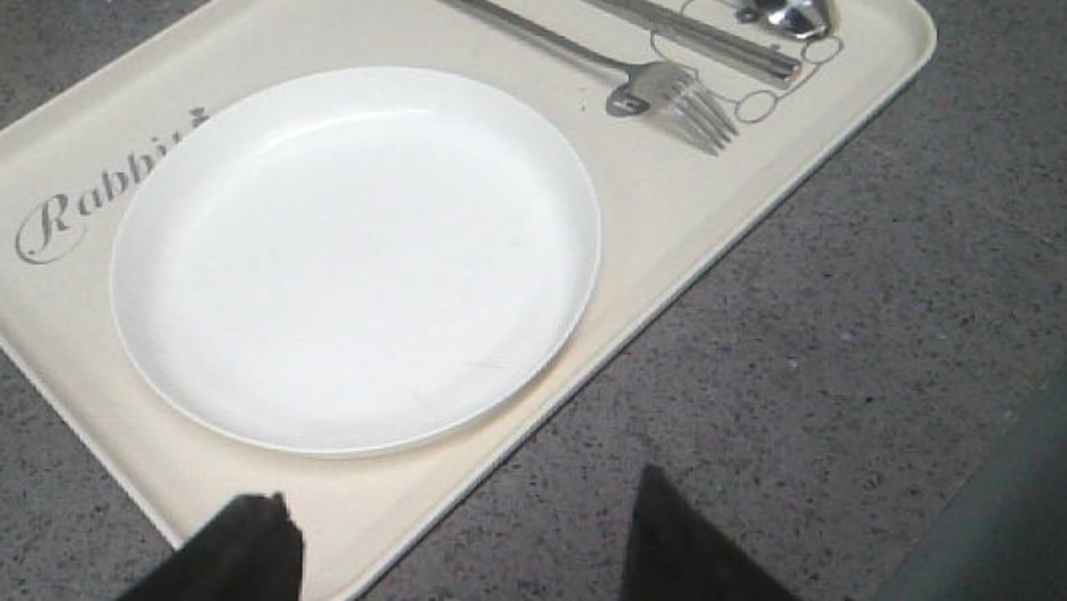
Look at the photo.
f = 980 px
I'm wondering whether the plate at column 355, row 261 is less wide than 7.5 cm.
no
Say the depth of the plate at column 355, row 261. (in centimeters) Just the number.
38.2
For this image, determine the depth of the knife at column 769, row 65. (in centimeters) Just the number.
42.5
